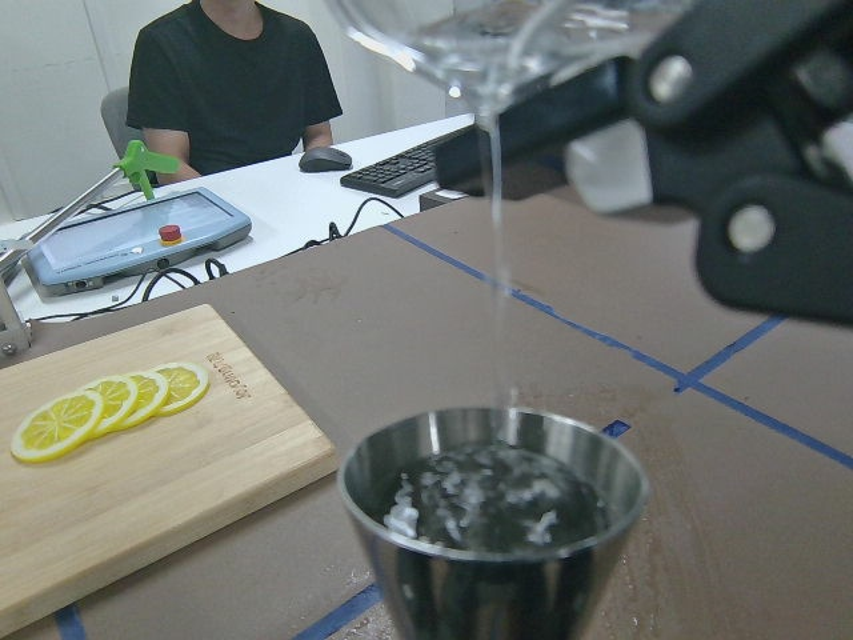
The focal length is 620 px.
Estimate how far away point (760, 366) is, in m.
0.456
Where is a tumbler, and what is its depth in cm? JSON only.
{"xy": [507, 32], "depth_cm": 9.5}
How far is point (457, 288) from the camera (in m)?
0.580
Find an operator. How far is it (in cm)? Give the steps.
Pixel: (233, 80)
Edges: (128, 96), (331, 80)
Span in pixels = √((331 - 128)² + (96 - 80)²) = 204 px
Real span ≈ 49.4 cm
Depth = focal length · real span / span in pixels = 620 · 49.4 / 204 = 150.1 cm
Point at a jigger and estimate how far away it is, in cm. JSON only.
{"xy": [493, 527], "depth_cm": 11.5}
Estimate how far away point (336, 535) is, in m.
0.342
